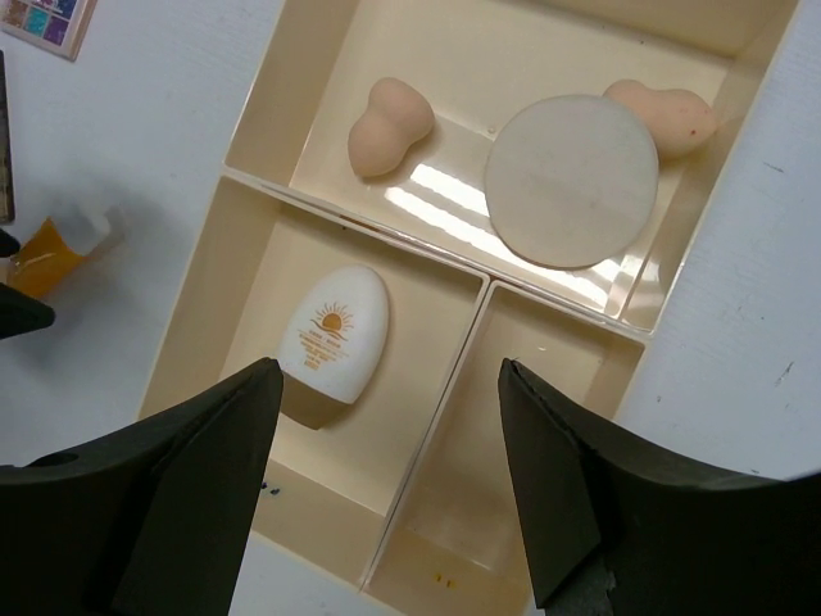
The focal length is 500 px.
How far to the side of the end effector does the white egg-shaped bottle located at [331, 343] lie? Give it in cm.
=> left by 4.0cm
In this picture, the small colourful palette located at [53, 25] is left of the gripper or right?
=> left
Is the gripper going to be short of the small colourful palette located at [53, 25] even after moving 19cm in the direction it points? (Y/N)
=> Y
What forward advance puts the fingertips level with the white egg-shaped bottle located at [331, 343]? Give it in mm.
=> 88mm
